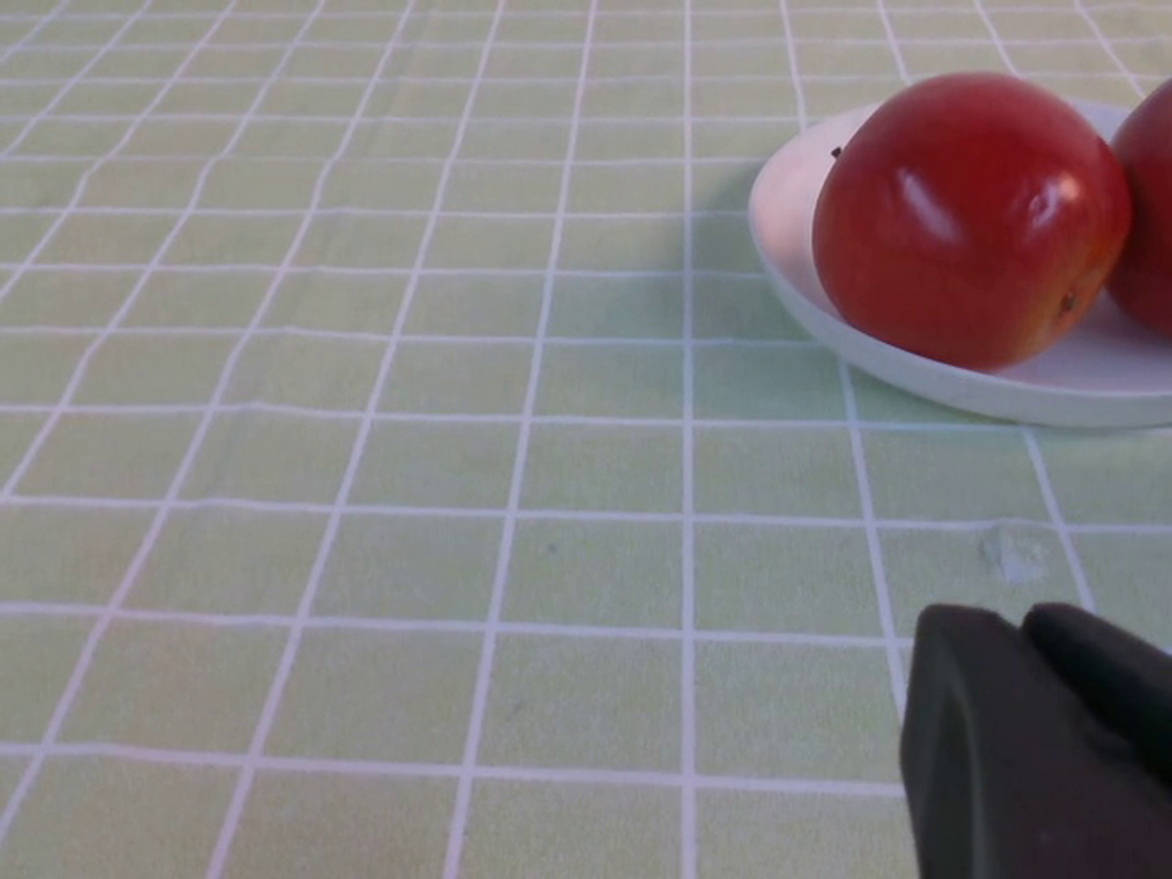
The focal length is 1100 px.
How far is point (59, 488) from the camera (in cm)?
31.7
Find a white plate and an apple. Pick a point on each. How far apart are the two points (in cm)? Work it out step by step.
White plate: at (1105, 376), depth ≈ 32.8 cm
Apple: at (975, 206), depth ≈ 28.4 cm
Offset in the image plane ≈ 6.7 cm
Depth offset = 32.8 - 28.4 = 4.4 cm
Straight-line distance = √(offset in the image plane² + depth offset²) = √(6.7² + 4.4²) = 8.0 cm
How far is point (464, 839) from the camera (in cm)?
23.1
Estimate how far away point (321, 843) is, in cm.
23.2
